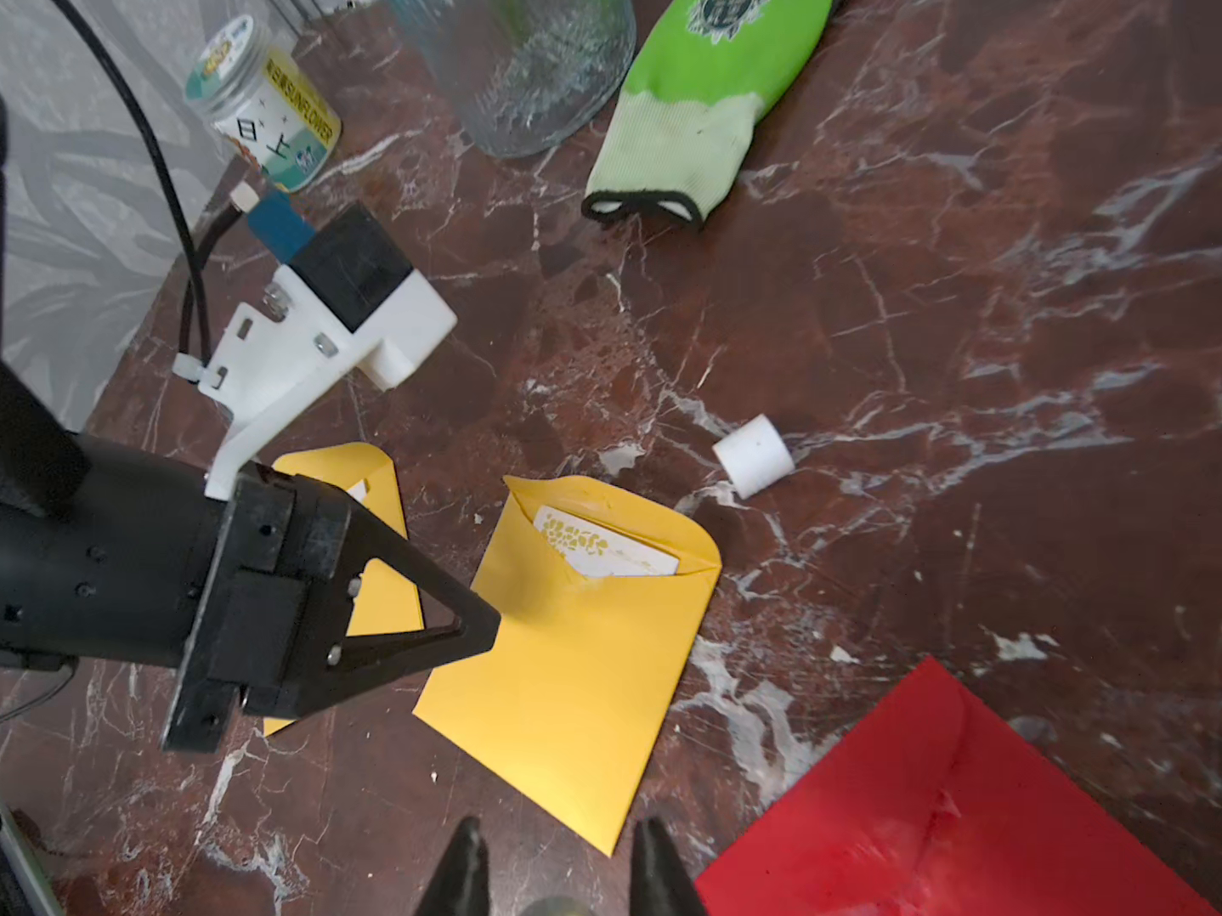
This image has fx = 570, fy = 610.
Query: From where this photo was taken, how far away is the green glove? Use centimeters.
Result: About 30.3cm
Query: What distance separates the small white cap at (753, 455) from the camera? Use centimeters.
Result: About 21.5cm
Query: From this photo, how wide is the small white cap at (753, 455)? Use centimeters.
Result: About 2.3cm
